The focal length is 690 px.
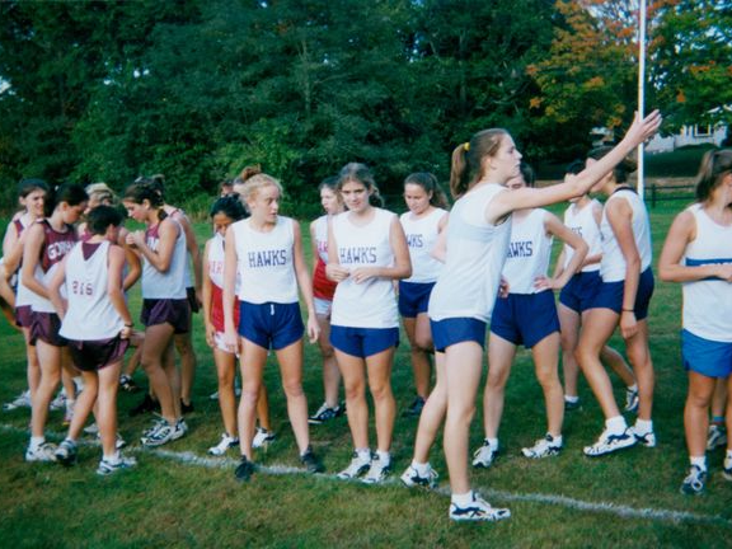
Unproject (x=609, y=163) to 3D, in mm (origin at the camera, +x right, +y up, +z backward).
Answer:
(1184, 541, -3364)

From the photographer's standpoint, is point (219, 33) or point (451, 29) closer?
point (219, 33)

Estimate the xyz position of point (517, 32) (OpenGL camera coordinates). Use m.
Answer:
(9.03, 14.40, -41.03)

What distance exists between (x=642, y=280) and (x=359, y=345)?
2.37 m

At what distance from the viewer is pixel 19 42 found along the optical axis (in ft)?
141

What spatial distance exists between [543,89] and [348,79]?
12.8 meters

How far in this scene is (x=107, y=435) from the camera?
512cm

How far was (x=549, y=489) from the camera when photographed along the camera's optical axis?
181 inches

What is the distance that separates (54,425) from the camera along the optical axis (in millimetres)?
6347

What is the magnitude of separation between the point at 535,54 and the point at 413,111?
9216 mm

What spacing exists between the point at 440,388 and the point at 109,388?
8.15ft

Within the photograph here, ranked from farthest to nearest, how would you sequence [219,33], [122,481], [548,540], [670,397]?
[219,33], [670,397], [122,481], [548,540]

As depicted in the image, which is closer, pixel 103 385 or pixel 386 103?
pixel 103 385

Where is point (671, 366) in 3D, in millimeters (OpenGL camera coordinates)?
(3321, -1002, -7525)

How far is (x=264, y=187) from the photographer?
488 centimetres

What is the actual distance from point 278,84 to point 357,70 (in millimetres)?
3847

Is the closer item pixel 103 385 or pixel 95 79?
pixel 103 385

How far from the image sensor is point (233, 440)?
558 cm

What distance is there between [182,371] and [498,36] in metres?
40.0

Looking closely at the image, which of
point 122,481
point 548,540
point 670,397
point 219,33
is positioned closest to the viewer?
point 548,540

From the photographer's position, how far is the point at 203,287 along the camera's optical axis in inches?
229

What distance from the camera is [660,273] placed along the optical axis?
447 cm

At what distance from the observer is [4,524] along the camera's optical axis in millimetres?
4356
